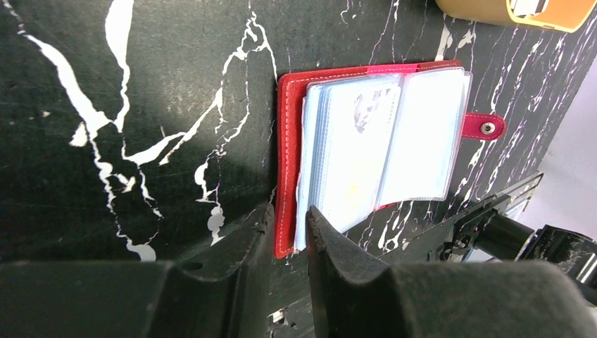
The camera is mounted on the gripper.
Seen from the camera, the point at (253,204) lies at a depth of 15 centimetres.
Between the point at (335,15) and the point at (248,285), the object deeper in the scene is the point at (335,15).
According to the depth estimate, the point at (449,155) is 22 centimetres from the camera.
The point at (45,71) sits 8 centimetres from the camera.
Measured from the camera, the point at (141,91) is 10 centimetres away.
